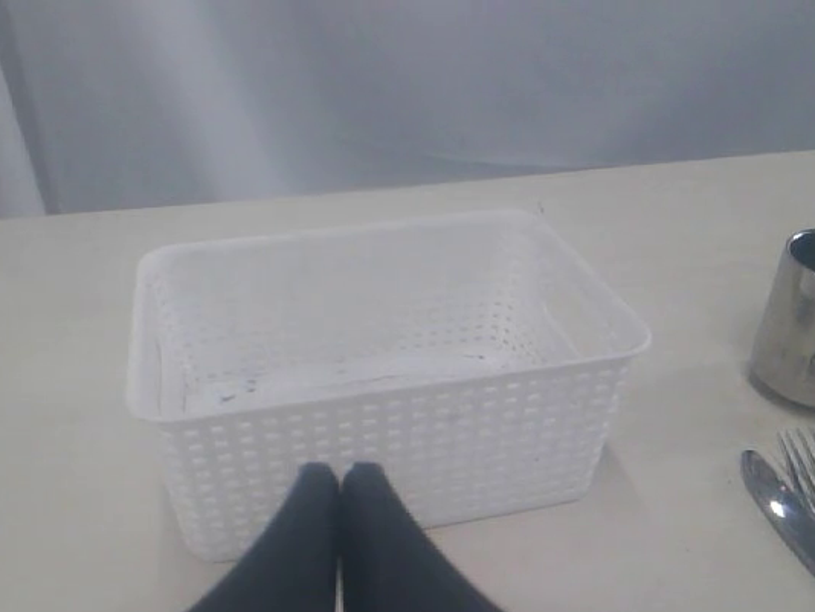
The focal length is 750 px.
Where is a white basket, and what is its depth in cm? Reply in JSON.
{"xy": [379, 428], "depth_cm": 30.1}
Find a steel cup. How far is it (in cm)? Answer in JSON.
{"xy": [803, 319], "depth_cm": 38.1}
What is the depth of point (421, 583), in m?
0.078
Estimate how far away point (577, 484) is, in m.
0.351
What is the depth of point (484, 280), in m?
0.437
